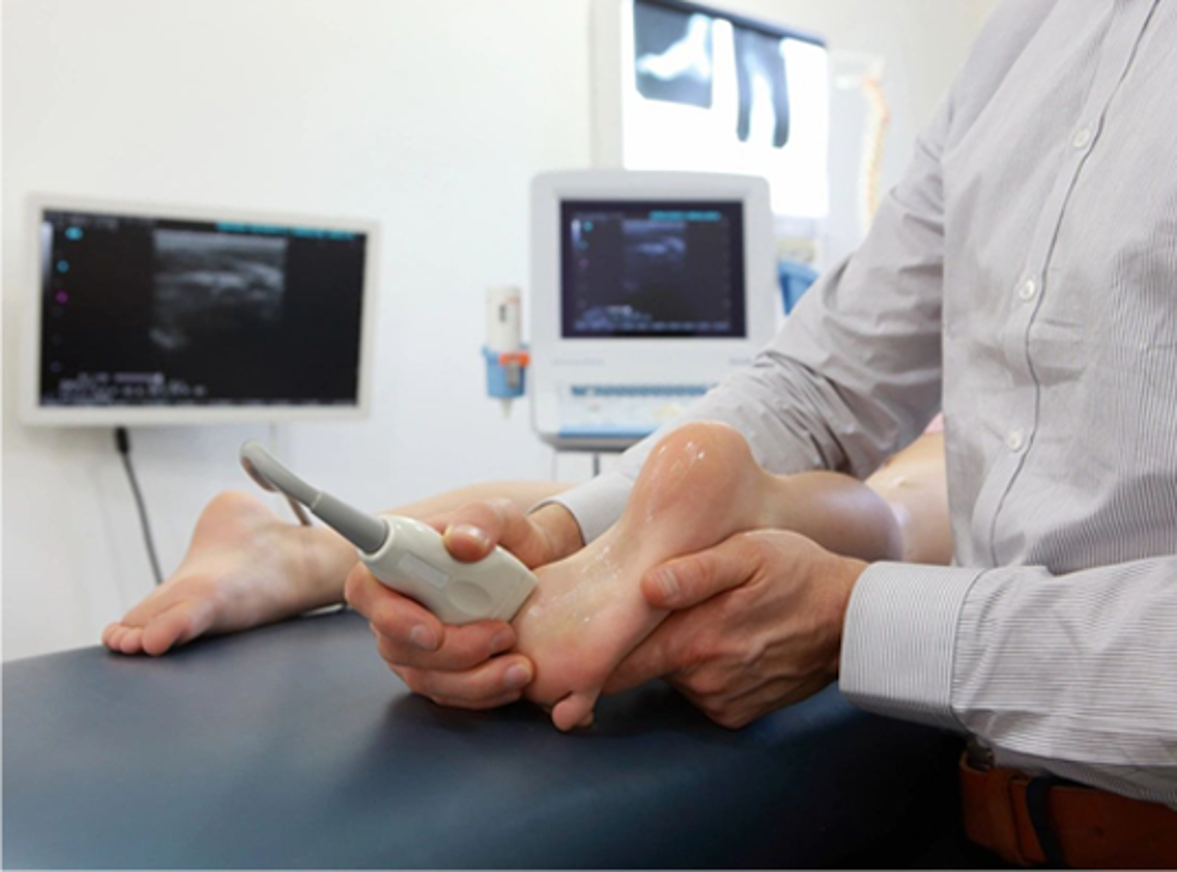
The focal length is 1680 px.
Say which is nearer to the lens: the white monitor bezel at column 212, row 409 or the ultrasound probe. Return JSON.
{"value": "ultrasound probe"}
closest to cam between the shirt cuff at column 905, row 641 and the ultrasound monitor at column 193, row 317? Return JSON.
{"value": "shirt cuff"}
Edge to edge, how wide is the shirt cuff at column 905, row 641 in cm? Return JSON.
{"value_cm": 7}
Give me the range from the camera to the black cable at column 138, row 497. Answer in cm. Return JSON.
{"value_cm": 219}
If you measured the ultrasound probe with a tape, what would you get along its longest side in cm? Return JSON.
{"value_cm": 20}
